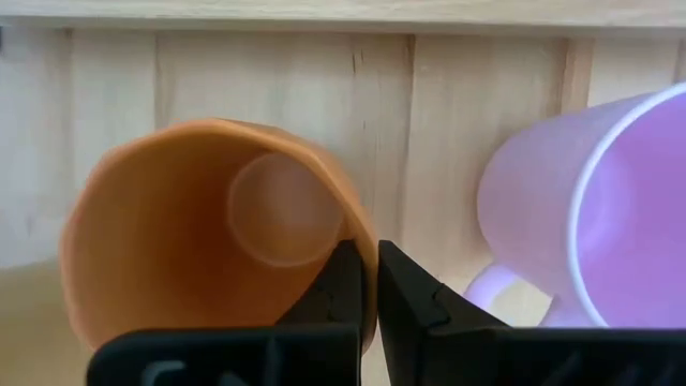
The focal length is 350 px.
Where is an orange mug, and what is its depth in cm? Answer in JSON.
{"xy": [234, 207], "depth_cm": 16.6}
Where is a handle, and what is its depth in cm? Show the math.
Pixel: (496, 278)
Endpoints: (478, 273), (497, 293)
Apparent size = √((497 − 478)² + (293 − 273)²) = 28 px
Physical size ≈ 1.4 cm
Depth = focal length × physical size ÷ apparent size = 350 × 1.4 ÷ 28 = 17.5 cm
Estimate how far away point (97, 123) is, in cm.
19.1
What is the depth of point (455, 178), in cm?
18.5
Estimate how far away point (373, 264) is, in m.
0.093
